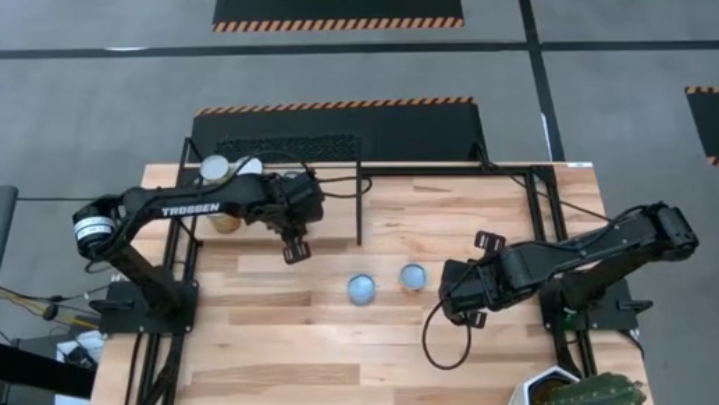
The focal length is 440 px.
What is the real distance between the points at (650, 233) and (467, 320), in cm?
33.6
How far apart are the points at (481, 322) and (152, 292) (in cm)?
64.9
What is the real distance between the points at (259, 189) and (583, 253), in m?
0.529
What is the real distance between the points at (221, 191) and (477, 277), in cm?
44.9
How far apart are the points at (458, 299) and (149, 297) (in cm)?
60.7
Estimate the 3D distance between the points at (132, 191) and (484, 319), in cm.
64.7
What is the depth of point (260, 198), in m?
0.762
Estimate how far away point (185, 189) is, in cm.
72.1
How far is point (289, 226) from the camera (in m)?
0.907
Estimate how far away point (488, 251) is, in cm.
83.2
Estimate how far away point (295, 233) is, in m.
0.947
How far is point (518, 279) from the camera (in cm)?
65.6
